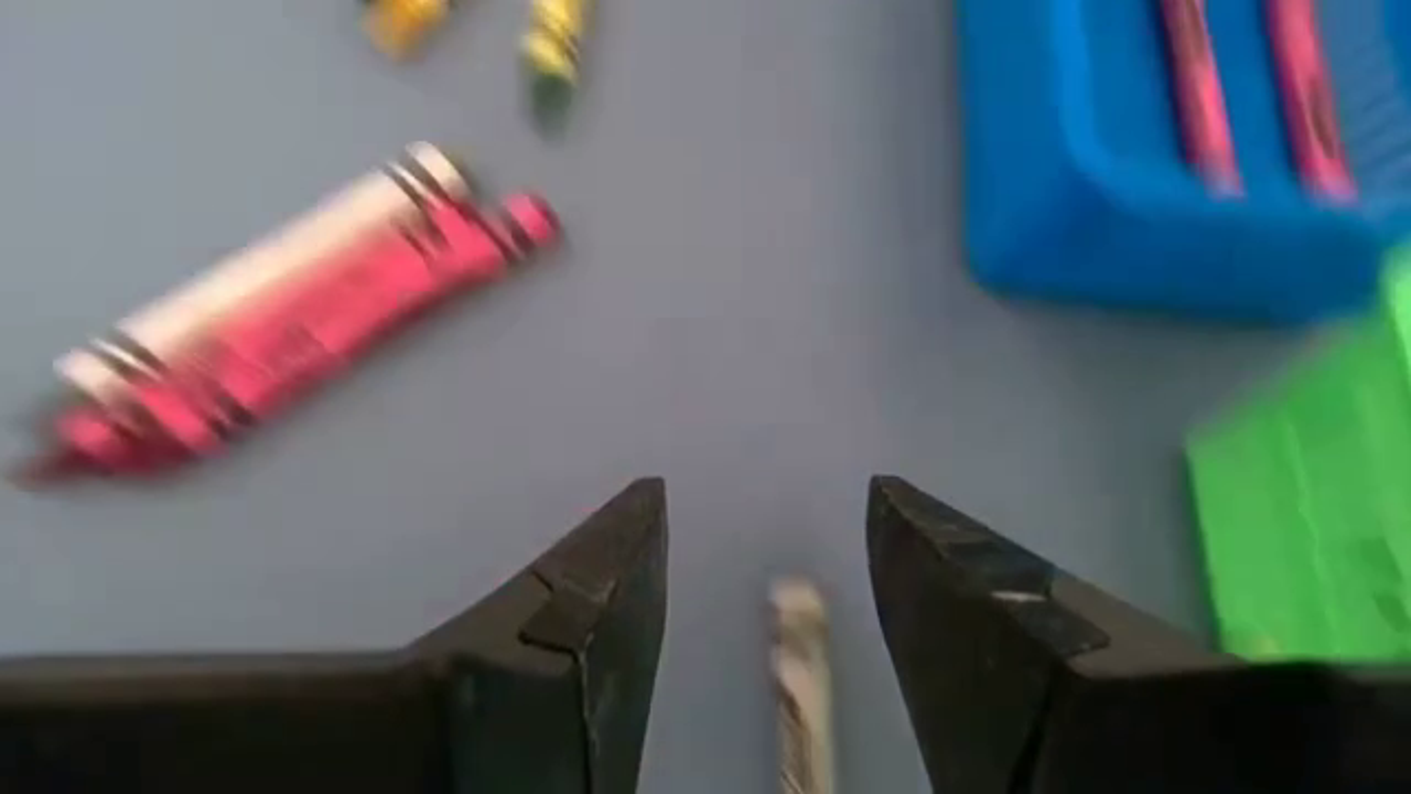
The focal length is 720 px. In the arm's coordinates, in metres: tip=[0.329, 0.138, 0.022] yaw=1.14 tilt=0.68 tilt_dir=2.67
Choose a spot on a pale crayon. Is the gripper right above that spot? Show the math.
Pale crayon: pixel (799, 673)
Spot straight below the gripper: (751, 537)
Offset right in the picture ≈ 0.009 m
Offset up in the picture ≈ -0.024 m
Picture right, in the arm's axes = (cos(yaw), sin(yaw)) = (cos(1.14), sin(1.14)) = (0.418, 0.909)
Picture up, in the arm's axes = (-sin(yaw), cos(yaw)) = (-0.909, 0.418)
Move = offset right * picture right + offset up * picture up = 0.009 * (0.418, 0.909) + (-0.024) * (-0.909, 0.418) = (0.026, -0.002) m
Goal = tip + move = (0.329, 0.138) + (0.026, -0.002) = (0.355, 0.136) m
Distance to move = sqrt(0.026^2 + (-0.002)^2) = 0.026 m
Lined up (within 0.02 m)? 0.026 >= 0.02, so no
